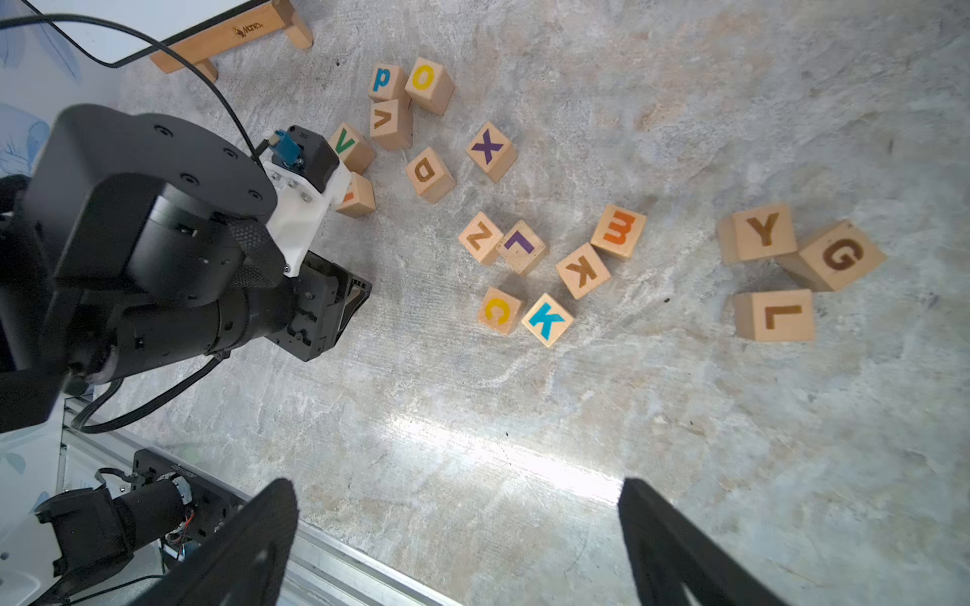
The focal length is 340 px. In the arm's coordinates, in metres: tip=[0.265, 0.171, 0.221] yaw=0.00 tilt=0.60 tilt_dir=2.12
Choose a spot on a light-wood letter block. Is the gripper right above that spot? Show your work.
Light-wood letter block: at (547, 320)
Where the gripper would land: (548, 377)
Gap right in the picture ≈ 0.003 m
Gap up in the picture ≈ 0.045 m
Picture right, in the arm's axes = (cos(yaw), sin(yaw)) = (cos(0.00), sin(0.00)) = (1.000, 0.000)
Picture up, in the arm's axes = (-sin(yaw), cos(yaw)) = (0.000, 1.000)
Move = gap right × picture right + gap up × picture up = 0.003 × (1.000, 0.000) + 0.045 × (0.000, 1.000) = (0.003, 0.045) m
New position = tip + move = (0.265, 0.171) + (0.003, 0.045) = (0.268, 0.216) m
Distance to move = √(0.003² + 0.045²) = 0.045 m
Lined up (within 0.02 m)? 0.045 ≥ 0.02, so no
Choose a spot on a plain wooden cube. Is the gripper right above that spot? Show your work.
Plain wooden cube: at (773, 316)
Where the gripper would land: (548, 377)
Gap right in the picture ≈ 0.144 m
Gap up in the picture ≈ 0.049 m
Picture right, in the arm's axes = (cos(yaw), sin(yaw)) = (cos(0.00), sin(0.00)) = (1.000, 0.000)
Picture up, in the arm's axes = (-sin(yaw), cos(yaw)) = (0.000, 1.000)
Move = gap right × picture right + gap up × picture up = 0.144 × (1.000, 0.000) + 0.049 × (0.000, 1.000) = (0.144, 0.049) m
New position = tip + move = (0.265, 0.171) + (0.144, 0.049) = (0.409, 0.220) m
Distance to move = √(0.144² + 0.049²) = 0.152 m
Lined up (within 0.02 m)? 0.152 ≥ 0.02, so no
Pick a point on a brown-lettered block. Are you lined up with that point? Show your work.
Brown-lettered block: at (836, 255)
Where the gripper would land: (548, 377)
Gap right in the picture ≈ 0.175 m
Gap up in the picture ≈ 0.084 m
Picture right, in the arm's axes = (cos(yaw), sin(yaw)) = (cos(0.00), sin(0.00)) = (1.000, 0.000)
Picture up, in the arm's axes = (-sin(yaw), cos(yaw)) = (0.000, 1.000)
Move = gap right × picture right + gap up × picture up = 0.175 × (1.000, 0.000) + 0.084 × (0.000, 1.000) = (0.175, 0.084) m
New position = tip + move = (0.265, 0.171) + (0.175, 0.084) = (0.440, 0.255) m
Distance to move = √(0.175² + 0.084²) = 0.194 m
Lined up (within 0.02 m)? 0.194 ≥ 0.02, so no
